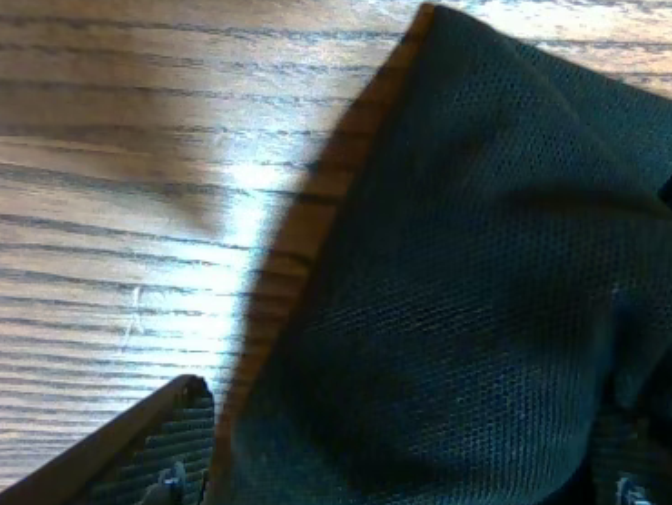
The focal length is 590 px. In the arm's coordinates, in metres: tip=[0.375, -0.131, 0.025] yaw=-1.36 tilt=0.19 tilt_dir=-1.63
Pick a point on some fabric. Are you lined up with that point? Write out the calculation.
Fabric: at (592, 267)
Spot straight below the gripper: (400, 408)
Error right in the picture ~ 0.029 m
Error up in the picture ~ 0.025 m
Picture right, in the arm's axes = (cos(yaw), sin(yaw)) = (cos(-1.36), sin(-1.36)) = (0.209, -0.978)
Picture up, in the arm's axes = (-sin(yaw), cos(yaw)) = (0.978, 0.209)
Move = error right * picture right + error up * picture up = 0.029 * (0.209, -0.978) + 0.025 * (0.978, 0.209) = (0.031, -0.023) m
Goal = tip + move = (0.375, -0.131) + (0.031, -0.023) = (0.406, -0.154) m
Distance to move = sqrt(0.031**2 + (-0.023)**2) = 0.039 m
Lined up (within 0.02 m)? 0.039 >= 0.02, so no
